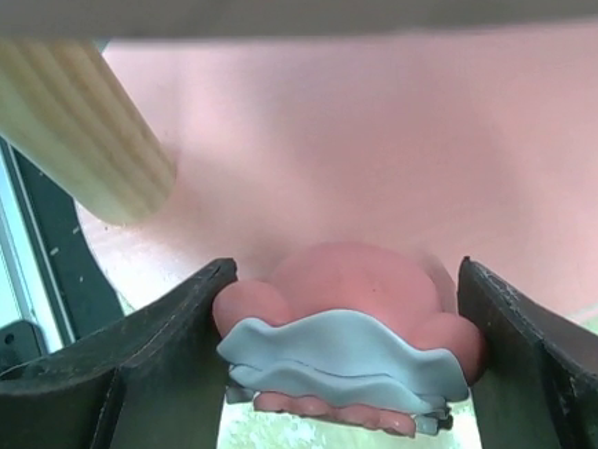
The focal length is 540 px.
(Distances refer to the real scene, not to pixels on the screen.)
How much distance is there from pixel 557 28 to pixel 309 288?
145 mm

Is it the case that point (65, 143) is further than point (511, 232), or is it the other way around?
point (511, 232)

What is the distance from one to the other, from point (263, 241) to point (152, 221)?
37 millimetres

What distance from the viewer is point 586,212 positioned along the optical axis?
16.3 centimetres

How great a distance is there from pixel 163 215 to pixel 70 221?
0.26 m

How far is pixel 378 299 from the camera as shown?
11.2 cm

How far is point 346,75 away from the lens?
18.9cm

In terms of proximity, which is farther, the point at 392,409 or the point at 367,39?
the point at 367,39

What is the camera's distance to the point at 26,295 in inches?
15.01

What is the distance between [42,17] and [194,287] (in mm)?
62

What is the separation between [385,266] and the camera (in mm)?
121

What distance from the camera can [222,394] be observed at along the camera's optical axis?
0.13m

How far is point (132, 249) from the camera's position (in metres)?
0.17

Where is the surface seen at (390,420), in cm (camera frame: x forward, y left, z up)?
(10.8, -1.8, -3.9)

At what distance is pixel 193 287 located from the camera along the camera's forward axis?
0.12 meters

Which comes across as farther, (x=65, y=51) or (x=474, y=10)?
(x=474, y=10)

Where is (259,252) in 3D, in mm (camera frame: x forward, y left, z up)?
(169, 12, -9)

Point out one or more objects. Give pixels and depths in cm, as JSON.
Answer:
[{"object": "pink toy", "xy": [335, 307], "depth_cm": 10.9}, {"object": "wooden post", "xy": [59, 127], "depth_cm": 12.8}]
